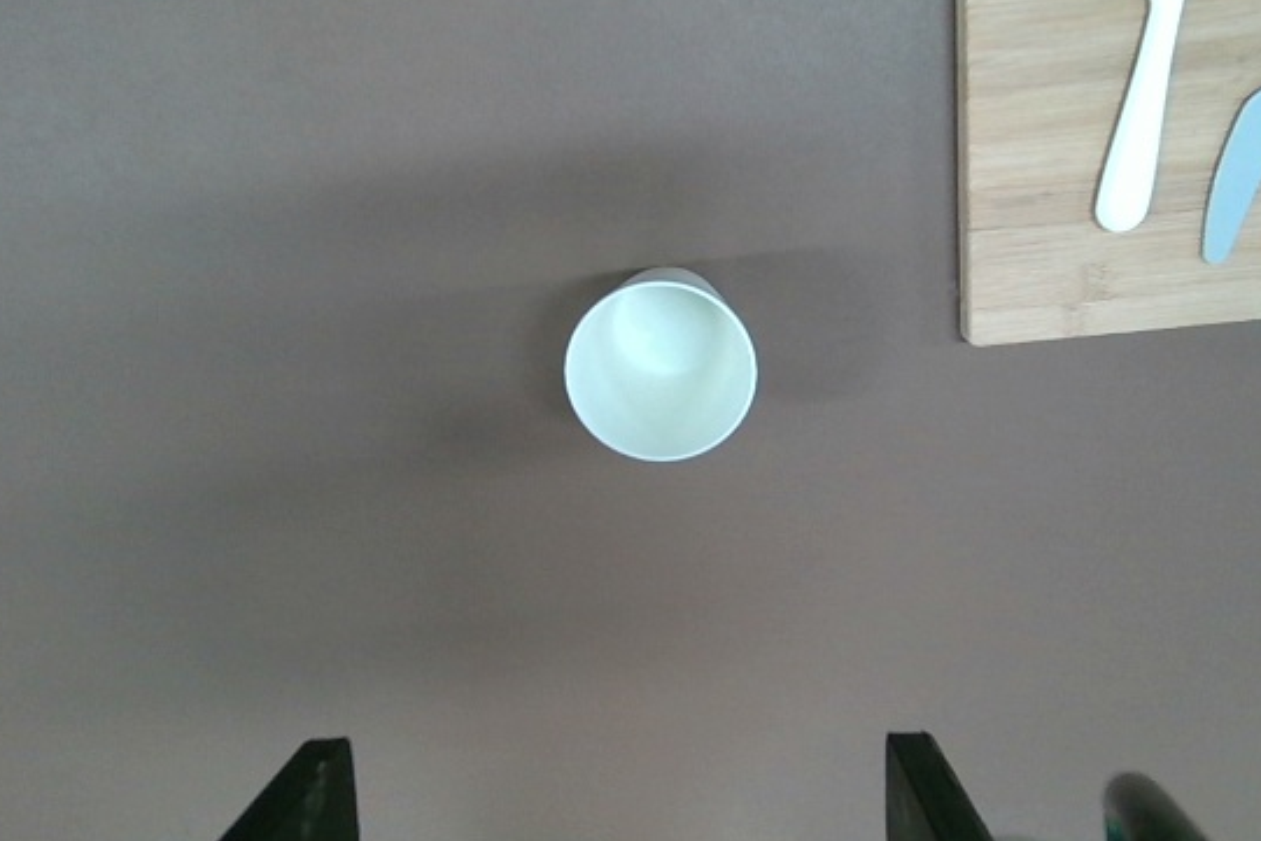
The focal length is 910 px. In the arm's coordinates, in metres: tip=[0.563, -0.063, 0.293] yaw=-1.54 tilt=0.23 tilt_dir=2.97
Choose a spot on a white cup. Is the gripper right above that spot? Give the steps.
White cup: at (660, 359)
Going straight down, the gripper lands at: (678, 341)
Error right in the image ≈ -0.009 m
Error up in the image ≈ -0.009 m
Image right, in the arm's axes = (cos(yaw), sin(yaw)) = (cos(-1.54), sin(-1.54)) = (0.031, -1.000)
Image up, in the arm's axes = (-sin(yaw), cos(yaw)) = (1.000, 0.031)
Move = error right · image right + error up · image up = -0.009 · (0.031, -1.000) + (-0.009) · (1.000, 0.031) = (-0.009, 0.009) m
Goal = tip + move = (0.563, -0.063) + (-0.009, 0.009) = (0.554, -0.054) m
Distance to move = √((-0.009)² + 0.009²) = 0.013 m
Lined up (within 0.02 m)? 0.013 < 0.02, so yes
